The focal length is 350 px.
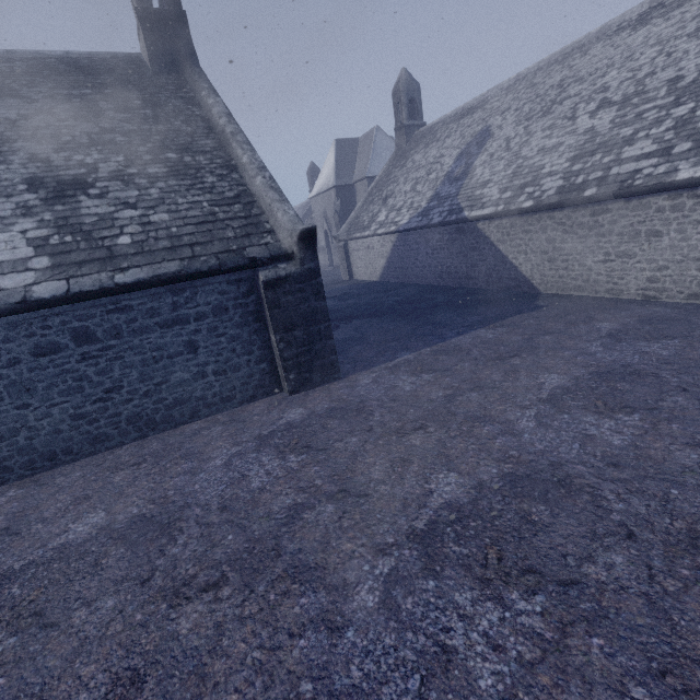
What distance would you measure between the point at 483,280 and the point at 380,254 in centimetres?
831

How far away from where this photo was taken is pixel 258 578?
11.2ft

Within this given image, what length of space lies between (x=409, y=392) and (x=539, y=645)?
4.38 meters

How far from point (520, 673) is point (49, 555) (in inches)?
201

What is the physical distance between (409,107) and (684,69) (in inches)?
742

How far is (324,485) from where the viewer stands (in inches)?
179

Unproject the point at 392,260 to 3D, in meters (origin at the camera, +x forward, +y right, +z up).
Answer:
(20.31, 2.44, 5.17)

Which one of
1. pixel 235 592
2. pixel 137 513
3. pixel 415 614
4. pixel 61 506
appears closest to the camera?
pixel 415 614

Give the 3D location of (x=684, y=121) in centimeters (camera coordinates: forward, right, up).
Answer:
(882, 842, 575)

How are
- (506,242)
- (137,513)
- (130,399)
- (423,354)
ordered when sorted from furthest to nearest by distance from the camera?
(506,242), (423,354), (130,399), (137,513)

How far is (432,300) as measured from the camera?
555 inches

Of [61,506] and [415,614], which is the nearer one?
[415,614]

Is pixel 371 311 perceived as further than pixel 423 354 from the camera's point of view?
Yes

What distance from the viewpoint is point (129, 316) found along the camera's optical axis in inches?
245

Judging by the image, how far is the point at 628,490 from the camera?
12.0 ft

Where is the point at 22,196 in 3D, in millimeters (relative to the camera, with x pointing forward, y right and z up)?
(6590, -6168, 2893)

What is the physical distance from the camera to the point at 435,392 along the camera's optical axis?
6.49m

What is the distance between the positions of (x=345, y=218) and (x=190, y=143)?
26.6m

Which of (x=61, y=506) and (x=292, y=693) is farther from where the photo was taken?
(x=61, y=506)

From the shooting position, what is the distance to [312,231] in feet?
22.1

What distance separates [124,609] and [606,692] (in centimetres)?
395

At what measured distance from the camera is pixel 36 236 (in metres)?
6.15

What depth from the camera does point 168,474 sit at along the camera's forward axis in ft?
17.8
